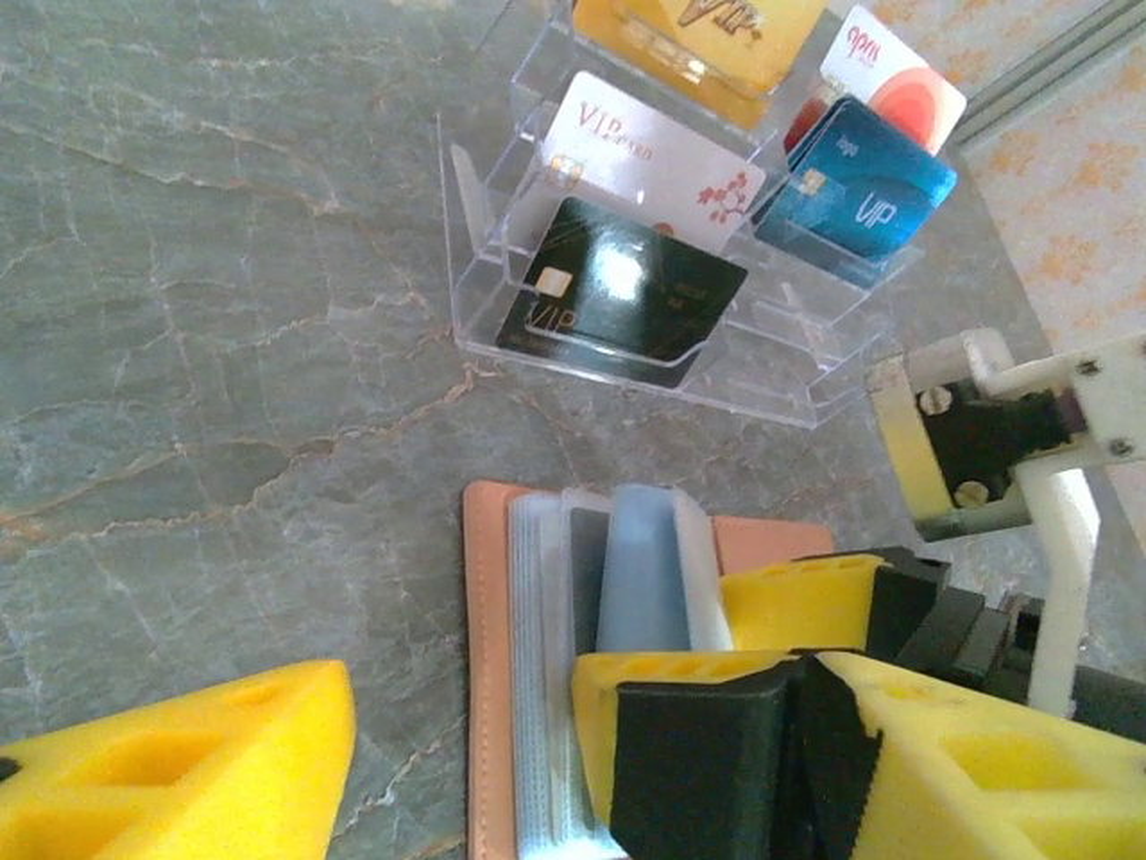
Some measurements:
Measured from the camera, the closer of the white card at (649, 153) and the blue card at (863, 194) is the white card.
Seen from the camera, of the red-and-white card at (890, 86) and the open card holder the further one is the red-and-white card.
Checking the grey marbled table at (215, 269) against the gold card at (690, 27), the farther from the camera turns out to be the gold card.
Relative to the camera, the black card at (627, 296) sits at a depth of 24.1 centimetres.
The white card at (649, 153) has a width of 3.0 centimetres.
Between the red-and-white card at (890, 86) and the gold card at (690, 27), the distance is 10.3 centimetres.
